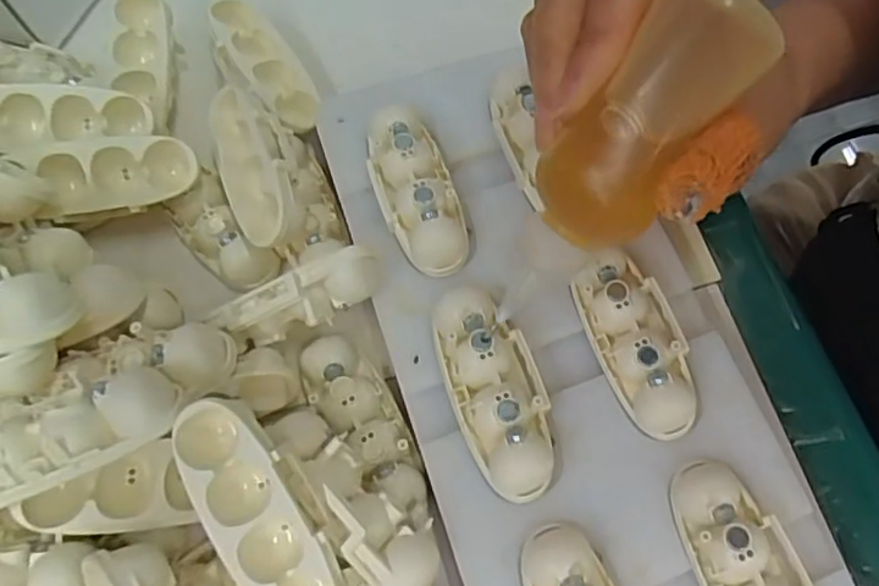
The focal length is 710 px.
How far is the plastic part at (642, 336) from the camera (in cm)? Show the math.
Edge pixels: (598, 258), (683, 436)
Actual size ≈ 6.0 cm
Size in the image = √((683 − 598)² + (436 − 258)²) = 197 px
Distance from the camera = focal length × actual size ÷ size in the image = 710 × 6.0 ÷ 197 = 21.6 cm
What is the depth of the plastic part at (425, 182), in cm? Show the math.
Edge pixels: (381, 109), (448, 277)
Actual size ≈ 6.0 cm
Size in the image = √((448 − 381)² + (277 − 109)²) = 181 px
Distance from the camera = focal length × actual size ÷ size in the image = 710 × 6.0 ÷ 181 = 23.5 cm
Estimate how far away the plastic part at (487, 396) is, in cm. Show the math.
Edge pixels: (454, 289), (536, 500)
Actual size ≈ 6.6 cm
Size in the image = √((536 − 454)² + (500 − 289)²) = 226 px
Distance from the camera = focal length × actual size ÷ size in the image = 710 × 6.6 ÷ 226 = 20.7 cm
